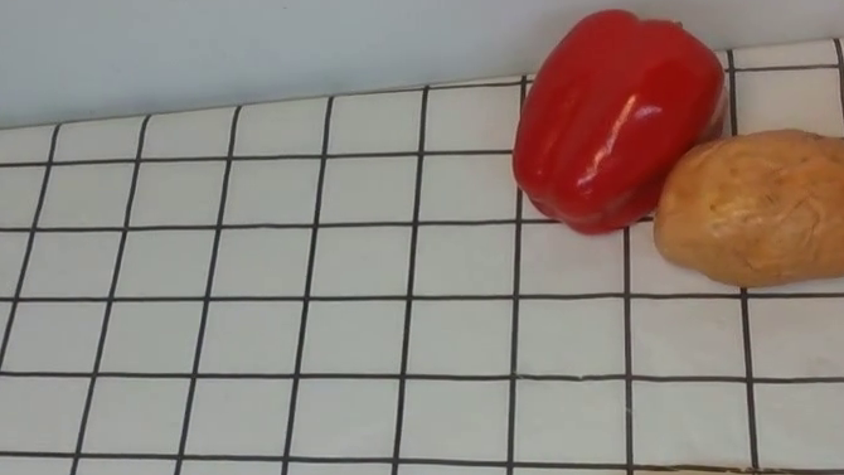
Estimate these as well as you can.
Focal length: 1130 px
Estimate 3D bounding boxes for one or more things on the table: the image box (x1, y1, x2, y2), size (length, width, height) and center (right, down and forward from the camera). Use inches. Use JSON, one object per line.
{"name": "red bell pepper", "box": [513, 10, 727, 233], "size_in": [3.2, 2.6, 2.9], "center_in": [3.1, -1.6, 19.6]}

